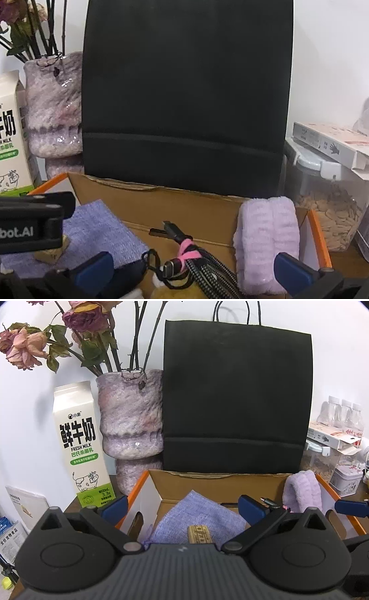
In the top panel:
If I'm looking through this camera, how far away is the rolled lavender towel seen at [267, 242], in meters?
roughly 0.197 meters
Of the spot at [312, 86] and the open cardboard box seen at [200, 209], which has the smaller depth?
the open cardboard box seen at [200, 209]
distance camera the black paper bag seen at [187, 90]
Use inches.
roughly 10.2 inches
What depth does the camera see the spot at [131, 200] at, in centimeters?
roughly 30.2 centimeters
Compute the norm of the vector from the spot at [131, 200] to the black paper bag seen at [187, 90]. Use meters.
roughly 0.150 meters
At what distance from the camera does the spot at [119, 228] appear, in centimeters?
roughly 24.2 centimeters
